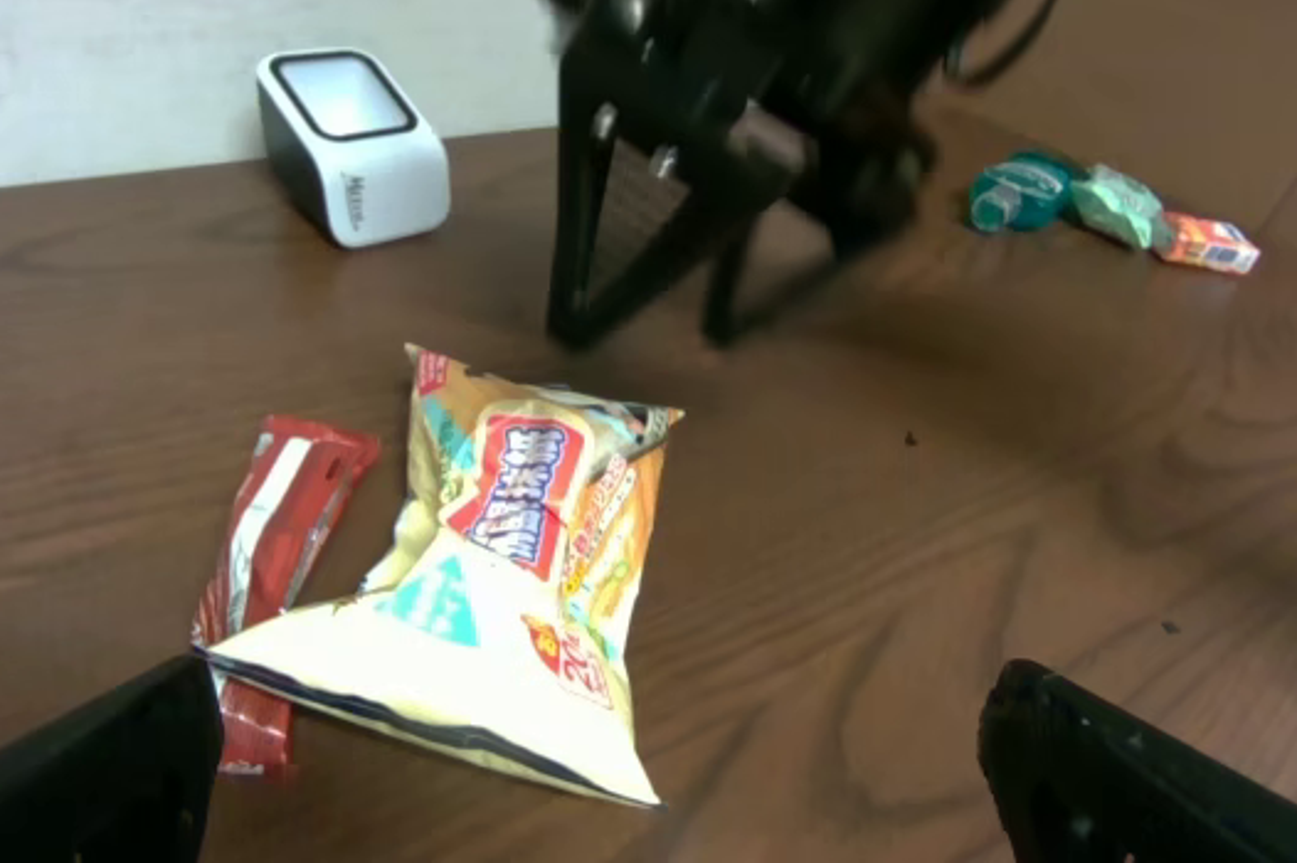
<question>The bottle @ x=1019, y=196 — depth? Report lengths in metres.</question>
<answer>0.693</answer>
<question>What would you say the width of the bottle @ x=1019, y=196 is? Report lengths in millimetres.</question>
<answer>85</answer>
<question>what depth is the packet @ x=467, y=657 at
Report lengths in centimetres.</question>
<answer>23.1</answer>
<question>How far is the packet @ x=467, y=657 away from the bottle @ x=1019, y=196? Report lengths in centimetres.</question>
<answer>67.0</answer>
